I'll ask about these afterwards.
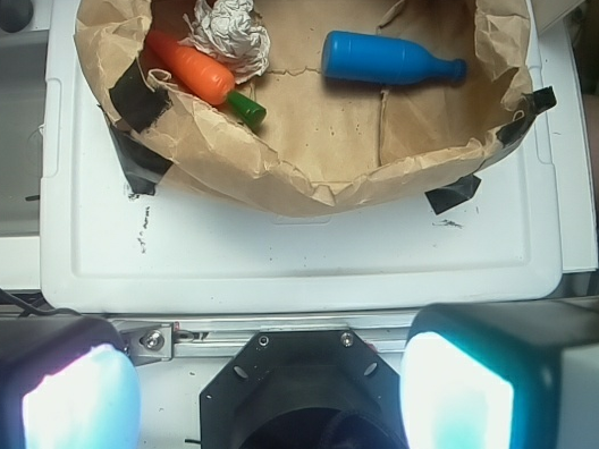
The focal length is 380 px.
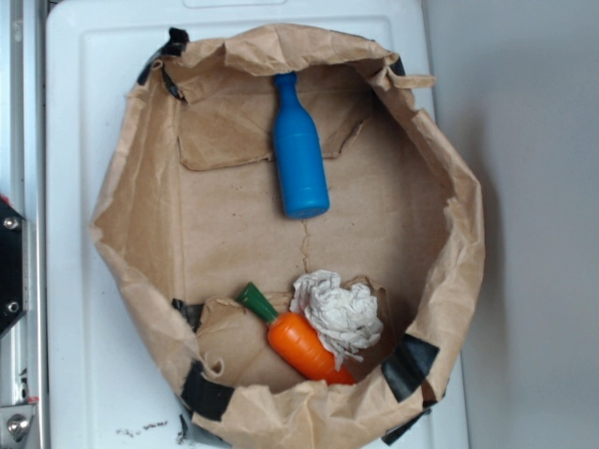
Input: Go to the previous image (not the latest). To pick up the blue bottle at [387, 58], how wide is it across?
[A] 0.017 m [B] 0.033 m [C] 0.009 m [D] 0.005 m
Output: [B]
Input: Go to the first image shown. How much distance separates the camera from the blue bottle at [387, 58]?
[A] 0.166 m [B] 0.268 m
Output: [B]
